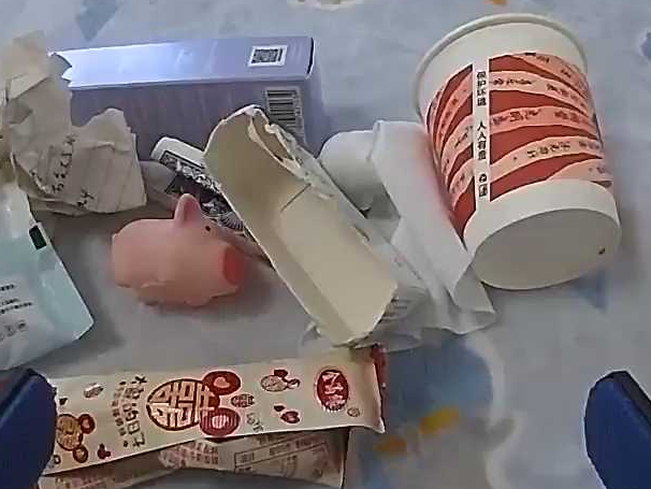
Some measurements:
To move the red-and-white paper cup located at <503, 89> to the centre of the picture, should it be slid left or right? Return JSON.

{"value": "left"}

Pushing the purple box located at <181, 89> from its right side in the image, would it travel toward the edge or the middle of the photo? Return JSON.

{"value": "the edge"}

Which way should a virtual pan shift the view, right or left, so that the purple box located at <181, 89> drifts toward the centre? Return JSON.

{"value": "left"}

